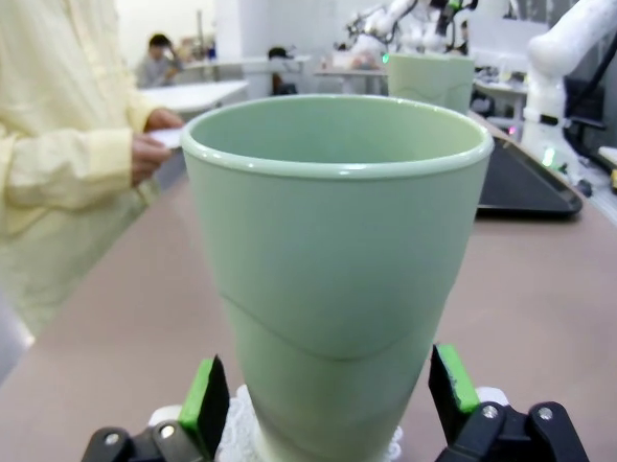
Of the two, point [172, 377] and the coaster near [238, 439], the one nearest the camera is the coaster near [238, 439].
The actual distance between point [172, 377] and point [84, 209] is close to 378 mm.
The camera is separated from point [417, 417] by 189 mm.
In this image, the depth of point [153, 82] is roughly 3306 mm.
